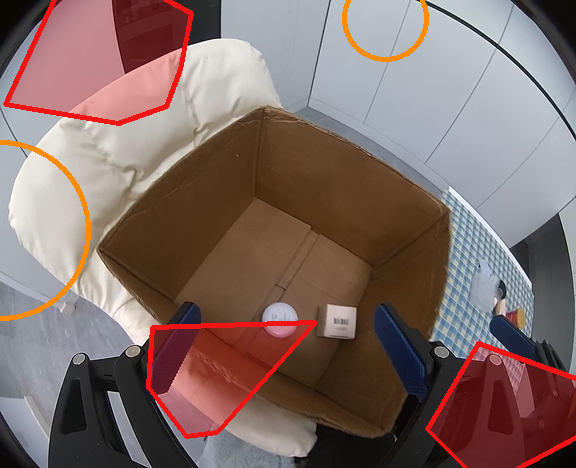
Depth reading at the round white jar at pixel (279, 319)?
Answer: 332 millimeters
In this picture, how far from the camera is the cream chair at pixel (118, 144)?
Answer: 219 millimeters
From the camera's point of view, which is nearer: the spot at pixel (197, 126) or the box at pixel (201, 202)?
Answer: the box at pixel (201, 202)
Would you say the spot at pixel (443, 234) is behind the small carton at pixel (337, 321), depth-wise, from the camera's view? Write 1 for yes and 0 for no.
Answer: 0
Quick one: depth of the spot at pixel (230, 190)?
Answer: 335 millimeters
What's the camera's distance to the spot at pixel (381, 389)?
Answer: 172 millimeters
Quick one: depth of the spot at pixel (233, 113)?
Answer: 339 millimeters
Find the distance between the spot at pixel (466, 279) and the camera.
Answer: 387 millimeters
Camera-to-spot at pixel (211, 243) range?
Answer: 372 millimeters
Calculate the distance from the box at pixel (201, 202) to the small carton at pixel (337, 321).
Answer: 261 millimeters
